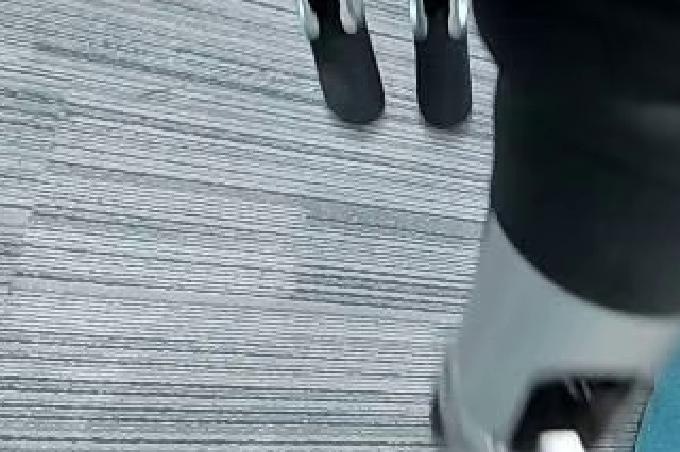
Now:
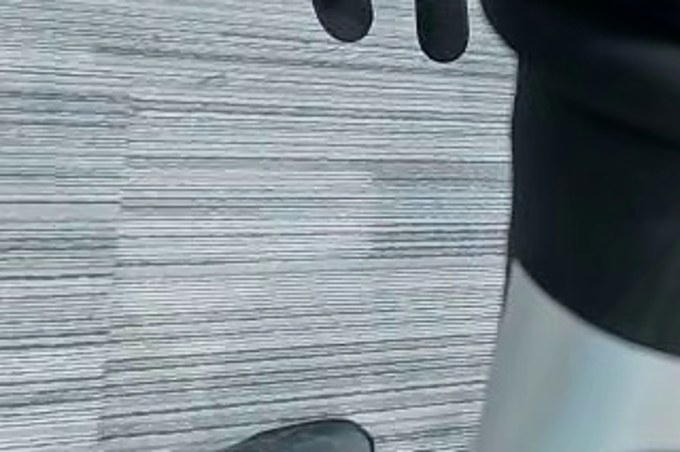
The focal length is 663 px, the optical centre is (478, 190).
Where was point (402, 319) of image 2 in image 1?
[315, 367]
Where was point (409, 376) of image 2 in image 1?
[312, 430]
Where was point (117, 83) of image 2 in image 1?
[54, 84]
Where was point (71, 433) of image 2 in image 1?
out of view
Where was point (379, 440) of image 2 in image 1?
out of view
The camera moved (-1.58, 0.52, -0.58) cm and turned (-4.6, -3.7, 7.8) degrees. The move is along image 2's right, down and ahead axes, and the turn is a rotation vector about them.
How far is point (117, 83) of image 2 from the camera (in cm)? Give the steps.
Match in image 1: (54, 84)
Lens distortion: small
Corrected for the turn = (54, 84) rotated by (4.6, 3.7, -7.8) degrees = (94, 89)
Disparity in x = 94 - 117 = -23 px
Pixels from centre = 94 - 478 = -384 px
Depth = (focal length × move right - pixels from centre × move ahead) / disparity = (663 × (-1.58) - (-384) × (-0.58)) / (-23) = (-1047.54 - 222.72) / (-23) = -1270.26 / (-23) = 55.2 cm
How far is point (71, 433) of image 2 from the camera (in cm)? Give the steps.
Match in image 1: out of view, so can't triangulate
Depth by eye ≈ 49.7 cm
